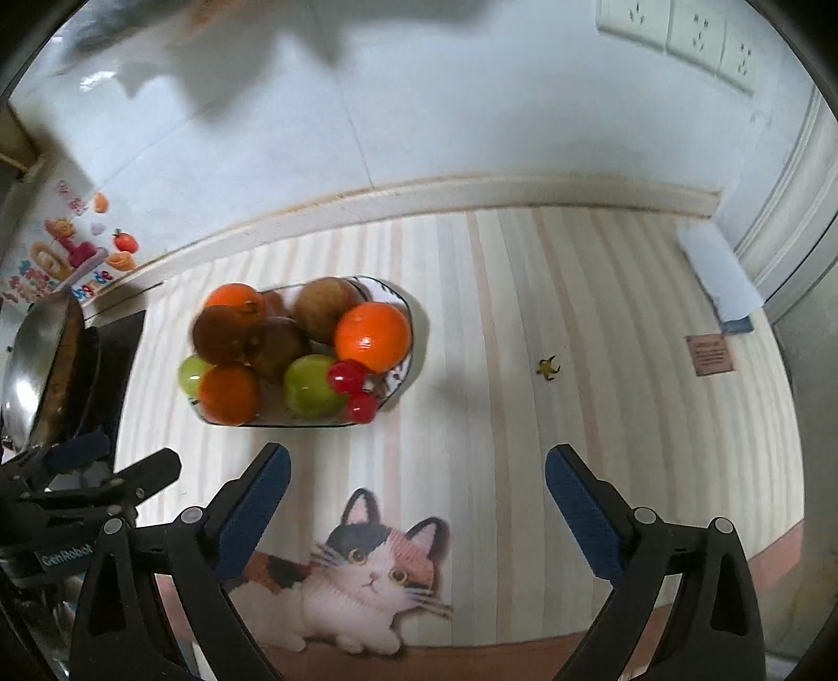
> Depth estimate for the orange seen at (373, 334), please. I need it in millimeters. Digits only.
257
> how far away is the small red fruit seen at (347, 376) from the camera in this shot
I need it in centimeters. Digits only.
24.5
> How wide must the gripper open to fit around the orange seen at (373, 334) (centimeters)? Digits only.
6.3
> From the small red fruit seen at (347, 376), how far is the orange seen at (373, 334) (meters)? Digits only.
0.040
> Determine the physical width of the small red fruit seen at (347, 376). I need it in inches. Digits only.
1.2
